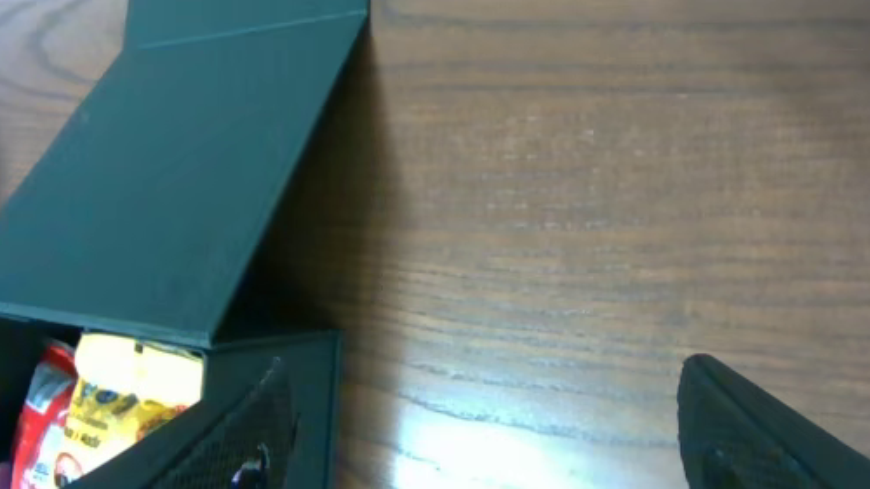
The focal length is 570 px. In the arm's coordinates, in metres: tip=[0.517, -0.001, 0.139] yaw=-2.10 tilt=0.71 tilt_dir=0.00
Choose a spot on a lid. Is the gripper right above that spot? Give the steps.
Lid: pixel (112, 251)
Spot straight below the gripper: (623, 336)
Offset right in the picture ≈ -0.218 m
Offset up in the picture ≈ 0.035 m
Picture right, in the arm's axes = (cos(yaw), sin(yaw)) = (cos(-2.10), sin(-2.10)) = (-0.505, -0.863)
Picture up, in the arm's axes = (-sin(yaw), cos(yaw)) = (0.863, -0.505)
Move = offset right × picture right + offset up × picture up = -0.218 × (-0.505, -0.863) + 0.035 × (0.863, -0.505) = (0.140, 0.170) m
Goal = tip + move = (0.517, -0.001) + (0.140, 0.170) = (0.657, 0.169) m
Distance to move = √(0.140² + 0.170²) = 0.220 m
Lined up (within 0.02 m)? 0.220 ≥ 0.02, so no
